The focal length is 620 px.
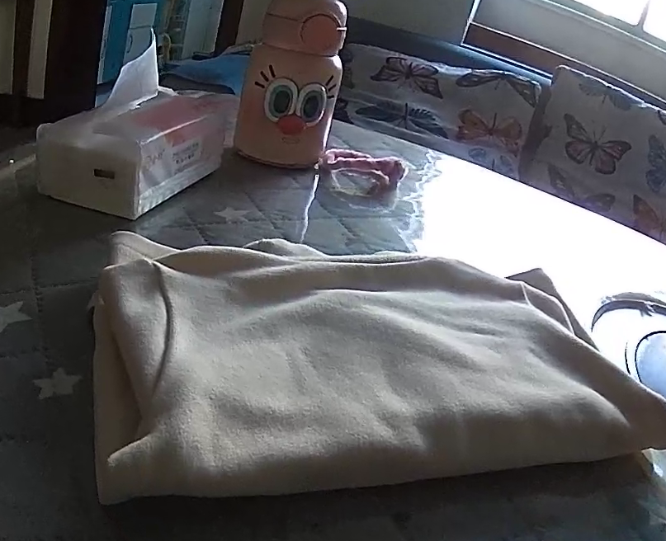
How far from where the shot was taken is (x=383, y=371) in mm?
257

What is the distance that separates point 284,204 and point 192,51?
3801 millimetres

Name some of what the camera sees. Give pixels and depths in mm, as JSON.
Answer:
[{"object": "folded garment", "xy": [335, 384], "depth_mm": 243}]

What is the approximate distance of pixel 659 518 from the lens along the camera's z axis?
24.5 cm

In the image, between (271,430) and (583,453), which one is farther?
(583,453)

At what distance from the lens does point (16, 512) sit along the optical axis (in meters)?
0.178

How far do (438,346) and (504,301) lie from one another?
9.1 cm

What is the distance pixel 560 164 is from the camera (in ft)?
5.838

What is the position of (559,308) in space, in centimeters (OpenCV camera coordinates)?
(13.9, 2.0, 36.2)

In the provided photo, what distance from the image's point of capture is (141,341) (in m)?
0.236

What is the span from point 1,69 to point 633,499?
2943 millimetres

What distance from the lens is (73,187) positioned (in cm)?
38.0

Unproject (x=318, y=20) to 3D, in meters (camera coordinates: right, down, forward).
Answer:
(-0.012, -0.204, 0.466)

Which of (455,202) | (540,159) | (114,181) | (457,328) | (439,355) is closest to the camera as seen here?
(439,355)

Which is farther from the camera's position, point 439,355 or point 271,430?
point 439,355

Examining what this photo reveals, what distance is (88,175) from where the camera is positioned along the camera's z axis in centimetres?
37.2

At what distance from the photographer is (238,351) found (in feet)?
0.804

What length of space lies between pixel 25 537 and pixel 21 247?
0.206 meters
